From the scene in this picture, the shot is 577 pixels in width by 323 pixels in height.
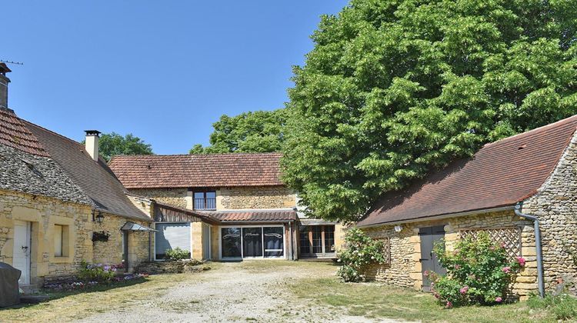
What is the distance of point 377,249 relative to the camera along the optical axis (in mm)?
17938

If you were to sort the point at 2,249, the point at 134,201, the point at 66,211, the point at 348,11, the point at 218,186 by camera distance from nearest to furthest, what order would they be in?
the point at 2,249, the point at 66,211, the point at 348,11, the point at 134,201, the point at 218,186

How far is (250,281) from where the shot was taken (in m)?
19.0

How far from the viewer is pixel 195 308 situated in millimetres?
12516

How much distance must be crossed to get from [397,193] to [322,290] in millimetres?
5085

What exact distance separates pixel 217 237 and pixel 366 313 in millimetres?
18979

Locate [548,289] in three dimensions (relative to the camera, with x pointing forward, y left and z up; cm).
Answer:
(1177, -583, -287)

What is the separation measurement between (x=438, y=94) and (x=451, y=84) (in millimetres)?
2086

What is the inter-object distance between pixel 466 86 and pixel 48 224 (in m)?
13.8

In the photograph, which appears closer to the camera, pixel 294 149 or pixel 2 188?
pixel 2 188

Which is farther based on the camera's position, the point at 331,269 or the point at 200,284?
the point at 331,269

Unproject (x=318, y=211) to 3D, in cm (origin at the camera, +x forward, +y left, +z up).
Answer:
(2019, -117, -190)

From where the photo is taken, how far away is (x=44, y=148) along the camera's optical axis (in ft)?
65.8

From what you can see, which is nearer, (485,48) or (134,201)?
(485,48)

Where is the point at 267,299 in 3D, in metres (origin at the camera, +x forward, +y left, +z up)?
(13.92, 0.56, -3.66)

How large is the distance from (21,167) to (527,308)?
575 inches

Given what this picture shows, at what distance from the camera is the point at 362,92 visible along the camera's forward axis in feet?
61.3

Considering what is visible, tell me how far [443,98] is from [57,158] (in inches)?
584

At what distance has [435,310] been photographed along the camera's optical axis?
1188cm

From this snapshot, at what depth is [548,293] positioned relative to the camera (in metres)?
11.6

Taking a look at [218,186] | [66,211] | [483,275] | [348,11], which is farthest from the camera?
[218,186]

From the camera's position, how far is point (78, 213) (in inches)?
713

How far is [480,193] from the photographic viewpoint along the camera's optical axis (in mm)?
13828
